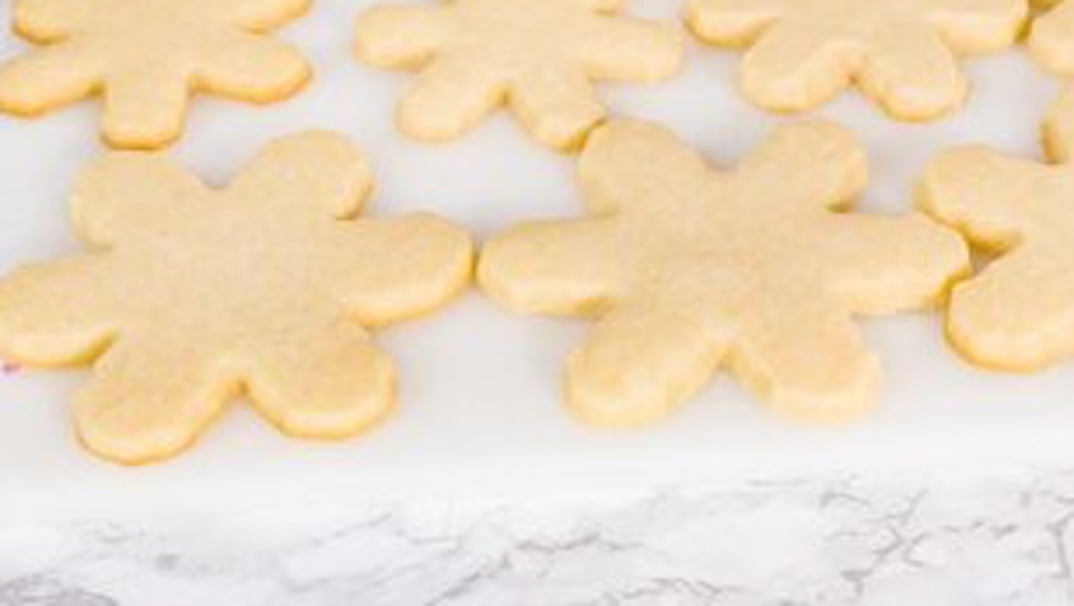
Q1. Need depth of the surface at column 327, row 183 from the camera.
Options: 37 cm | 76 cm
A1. 76 cm

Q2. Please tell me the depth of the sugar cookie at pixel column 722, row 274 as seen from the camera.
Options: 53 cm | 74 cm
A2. 74 cm

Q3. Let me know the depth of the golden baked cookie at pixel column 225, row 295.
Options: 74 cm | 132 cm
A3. 74 cm

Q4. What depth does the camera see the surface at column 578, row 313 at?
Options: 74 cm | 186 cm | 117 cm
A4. 74 cm

